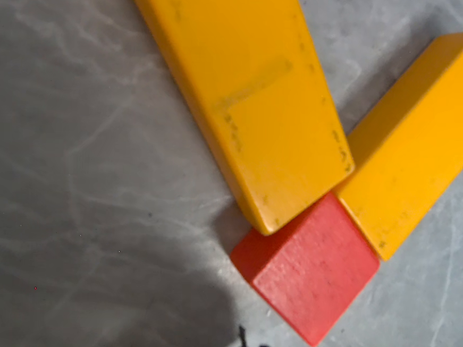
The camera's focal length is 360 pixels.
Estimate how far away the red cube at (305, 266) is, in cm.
9.2
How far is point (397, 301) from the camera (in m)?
0.13
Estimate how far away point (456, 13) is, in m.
0.12
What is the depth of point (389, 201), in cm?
10.1
